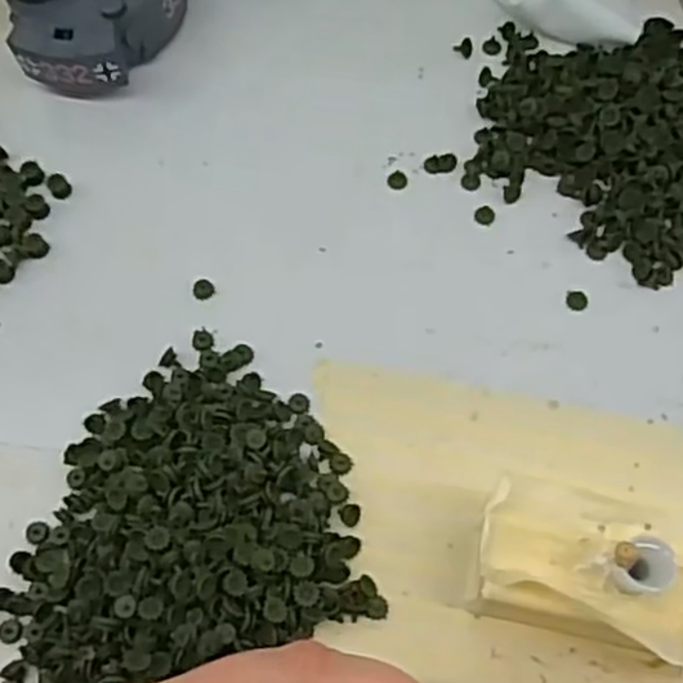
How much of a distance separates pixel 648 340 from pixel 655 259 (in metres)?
0.029

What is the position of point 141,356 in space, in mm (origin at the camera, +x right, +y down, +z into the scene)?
(-66, 5, 293)

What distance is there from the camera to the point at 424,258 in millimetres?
310

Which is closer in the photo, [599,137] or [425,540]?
[425,540]

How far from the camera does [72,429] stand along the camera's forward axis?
28.1 cm

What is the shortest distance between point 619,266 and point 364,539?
0.129 m

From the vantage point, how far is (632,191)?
0.302 meters

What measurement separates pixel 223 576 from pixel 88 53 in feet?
0.625

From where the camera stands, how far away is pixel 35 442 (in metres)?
0.283

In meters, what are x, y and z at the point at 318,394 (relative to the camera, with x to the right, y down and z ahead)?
(-0.007, 0.018, 0.289)

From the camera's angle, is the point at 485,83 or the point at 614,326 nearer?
the point at 614,326

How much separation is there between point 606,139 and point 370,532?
0.160 metres

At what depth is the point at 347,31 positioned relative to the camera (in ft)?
1.148

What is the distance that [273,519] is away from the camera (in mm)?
264

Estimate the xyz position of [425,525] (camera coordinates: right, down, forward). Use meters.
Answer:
(0.026, 0.057, 0.270)

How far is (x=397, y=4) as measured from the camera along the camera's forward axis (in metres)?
0.353

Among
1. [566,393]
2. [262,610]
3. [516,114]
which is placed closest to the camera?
[262,610]

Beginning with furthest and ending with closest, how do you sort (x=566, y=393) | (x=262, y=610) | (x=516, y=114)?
(x=516, y=114)
(x=566, y=393)
(x=262, y=610)

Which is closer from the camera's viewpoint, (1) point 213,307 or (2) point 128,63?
(1) point 213,307

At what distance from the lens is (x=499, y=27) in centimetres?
34.2

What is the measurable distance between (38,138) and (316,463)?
162mm

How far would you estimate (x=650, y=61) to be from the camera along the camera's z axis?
1.064 feet

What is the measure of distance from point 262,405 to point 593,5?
0.193 meters
